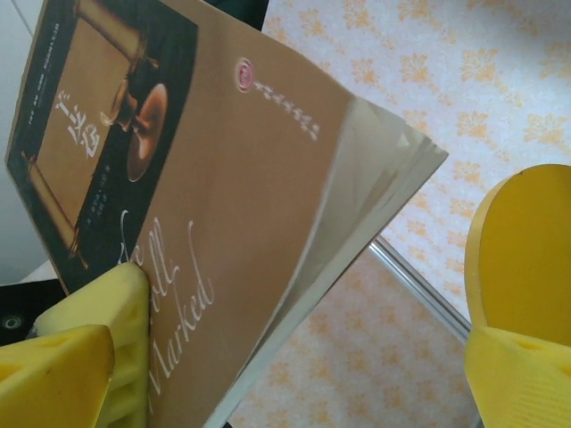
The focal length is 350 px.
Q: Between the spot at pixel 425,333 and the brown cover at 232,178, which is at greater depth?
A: spot at pixel 425,333
